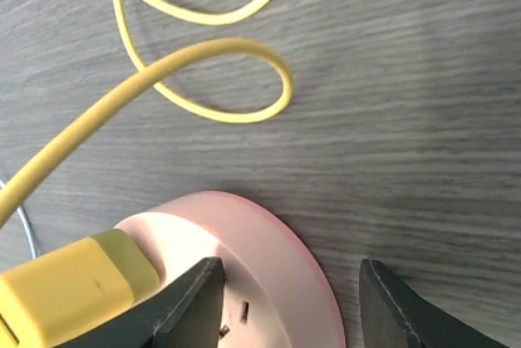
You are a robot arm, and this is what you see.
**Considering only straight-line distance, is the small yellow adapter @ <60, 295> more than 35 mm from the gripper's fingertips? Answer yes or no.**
Yes.

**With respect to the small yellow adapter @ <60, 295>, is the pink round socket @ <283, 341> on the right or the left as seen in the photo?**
right

